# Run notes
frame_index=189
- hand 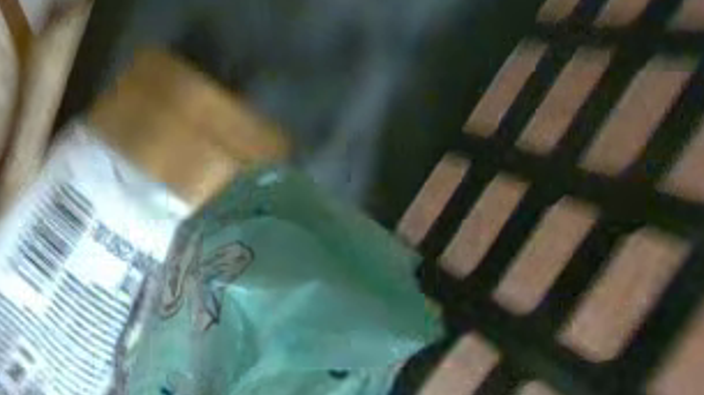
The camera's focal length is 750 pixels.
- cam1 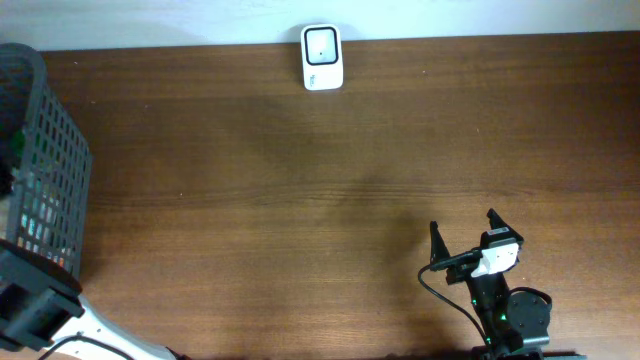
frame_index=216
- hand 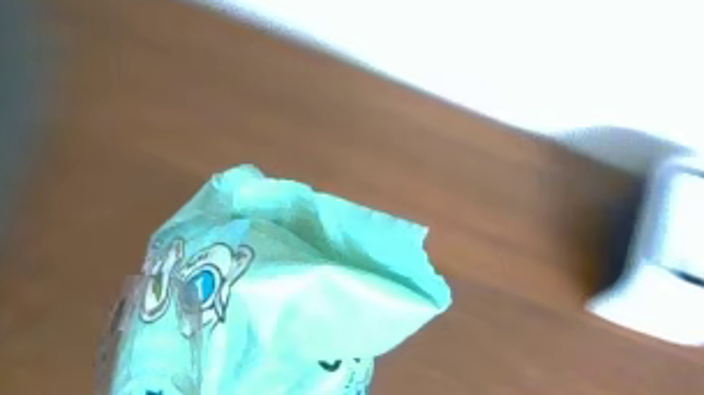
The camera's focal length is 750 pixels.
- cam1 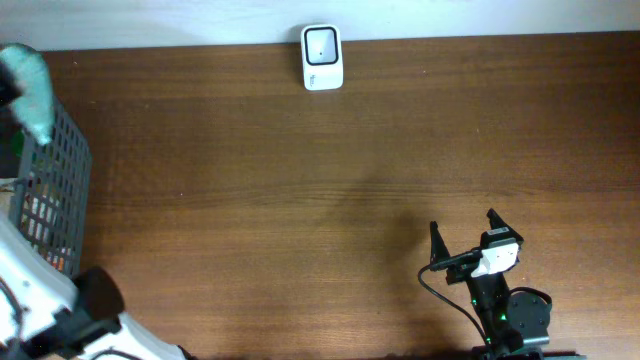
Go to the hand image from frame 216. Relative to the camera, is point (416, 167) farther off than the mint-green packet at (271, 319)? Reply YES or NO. YES
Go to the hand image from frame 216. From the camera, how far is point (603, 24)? roughly 56.2 cm
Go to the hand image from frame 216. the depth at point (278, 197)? roughly 12.1 cm
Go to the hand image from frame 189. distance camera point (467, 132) roughly 22.2 cm
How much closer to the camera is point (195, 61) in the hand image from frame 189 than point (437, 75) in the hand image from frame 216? 43.8 cm
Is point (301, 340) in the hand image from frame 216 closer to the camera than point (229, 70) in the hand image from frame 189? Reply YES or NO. YES
